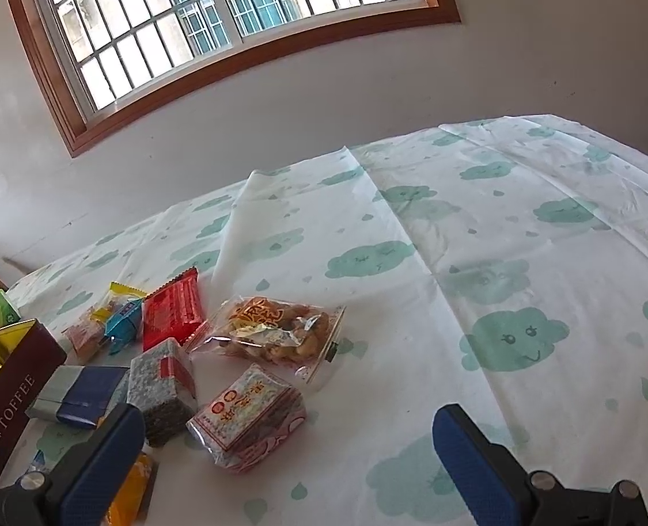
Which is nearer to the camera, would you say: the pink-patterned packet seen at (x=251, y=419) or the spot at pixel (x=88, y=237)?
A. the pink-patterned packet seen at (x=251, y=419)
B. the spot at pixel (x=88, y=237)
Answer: A
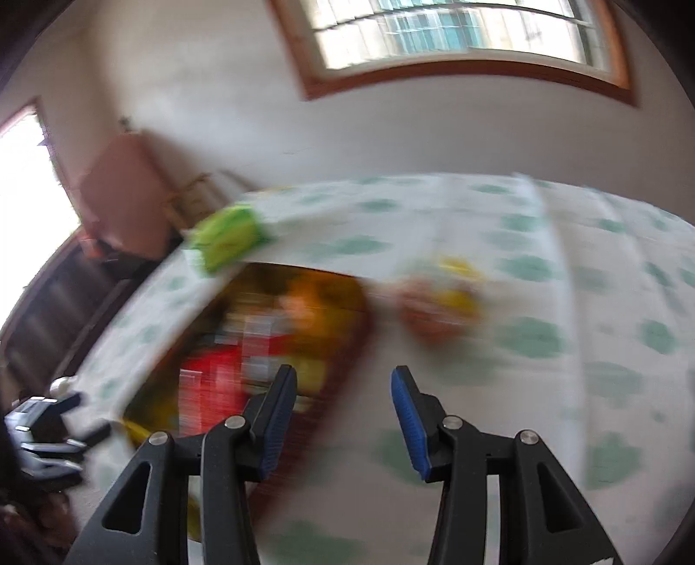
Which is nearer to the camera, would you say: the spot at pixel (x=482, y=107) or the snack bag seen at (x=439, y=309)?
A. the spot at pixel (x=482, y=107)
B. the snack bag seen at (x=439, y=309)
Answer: B
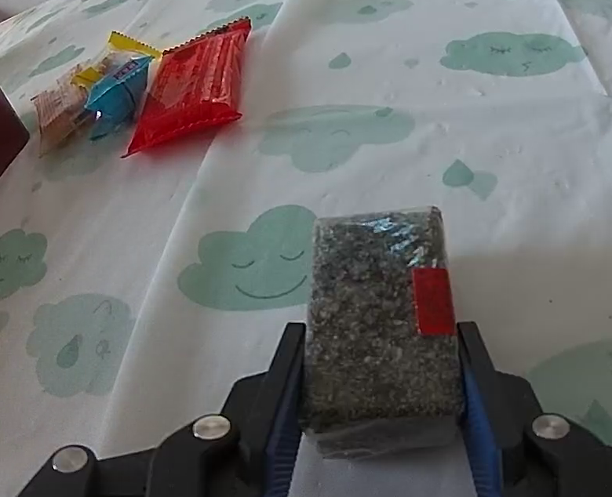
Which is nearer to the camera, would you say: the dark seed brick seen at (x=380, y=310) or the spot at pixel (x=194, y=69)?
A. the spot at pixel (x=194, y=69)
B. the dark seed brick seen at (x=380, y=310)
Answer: B
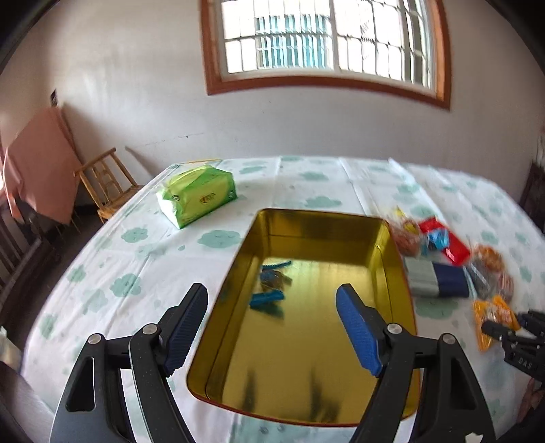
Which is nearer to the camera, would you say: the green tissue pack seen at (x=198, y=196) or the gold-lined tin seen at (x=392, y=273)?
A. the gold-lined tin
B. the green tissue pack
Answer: A
